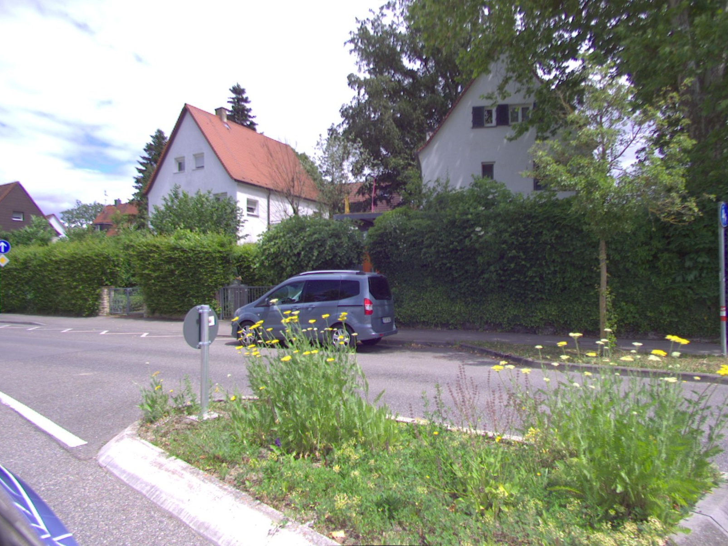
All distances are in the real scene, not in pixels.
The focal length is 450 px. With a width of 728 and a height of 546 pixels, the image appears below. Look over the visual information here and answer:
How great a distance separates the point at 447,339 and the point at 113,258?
15919 mm

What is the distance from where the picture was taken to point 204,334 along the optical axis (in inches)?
572

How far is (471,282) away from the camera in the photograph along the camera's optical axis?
473 inches

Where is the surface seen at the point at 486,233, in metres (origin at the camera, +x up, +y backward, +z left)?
(1.00, -11.62, -3.18)

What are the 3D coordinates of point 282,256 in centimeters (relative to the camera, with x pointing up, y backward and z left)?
(50, -1433, 253)

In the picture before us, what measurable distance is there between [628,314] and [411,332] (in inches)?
210

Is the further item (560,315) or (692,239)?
(560,315)

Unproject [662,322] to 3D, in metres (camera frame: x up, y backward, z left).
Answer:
(-1.11, -10.08, -6.85)

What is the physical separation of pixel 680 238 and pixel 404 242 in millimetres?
6640

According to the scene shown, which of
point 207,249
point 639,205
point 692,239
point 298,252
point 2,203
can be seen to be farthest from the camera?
point 2,203

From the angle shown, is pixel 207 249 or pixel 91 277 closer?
pixel 207 249

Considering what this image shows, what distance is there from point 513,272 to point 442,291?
2044 millimetres

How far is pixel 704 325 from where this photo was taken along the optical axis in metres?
9.74

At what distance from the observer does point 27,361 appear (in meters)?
9.07

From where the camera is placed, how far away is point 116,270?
20095 mm

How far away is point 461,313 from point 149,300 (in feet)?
41.3

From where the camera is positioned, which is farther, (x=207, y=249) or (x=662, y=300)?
(x=207, y=249)

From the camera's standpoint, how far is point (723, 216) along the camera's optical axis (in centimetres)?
928

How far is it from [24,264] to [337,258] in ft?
57.6

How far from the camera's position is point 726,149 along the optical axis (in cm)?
1031

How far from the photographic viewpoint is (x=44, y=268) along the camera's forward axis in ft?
70.5

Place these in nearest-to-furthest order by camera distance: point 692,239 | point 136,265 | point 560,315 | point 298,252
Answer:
point 692,239
point 560,315
point 298,252
point 136,265

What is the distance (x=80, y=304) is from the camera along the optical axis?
20082mm
